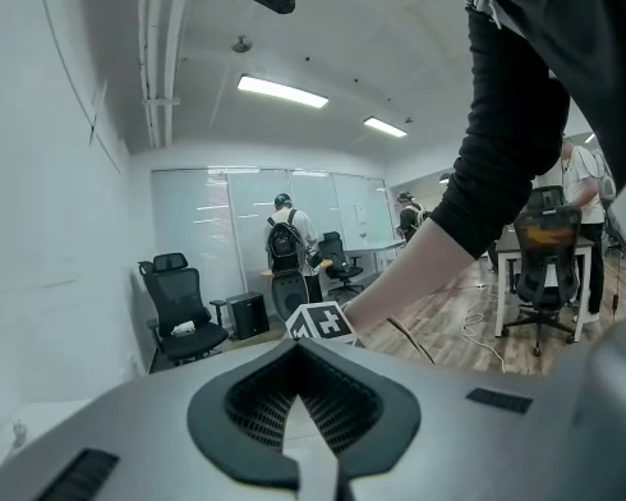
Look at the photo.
Of the two, the spot at <432, 93> and the spot at <228, 139>, the farther is the spot at <432, 93>.
Between the spot at <441, 331> and the spot at <350, 226>, the nearer to the camera turns out to be the spot at <441, 331>.
The distance between the lens and the spot at <303, 91> is 1.99 m.
The spot at <127, 129> lies at roughly 1.57 m from the camera.
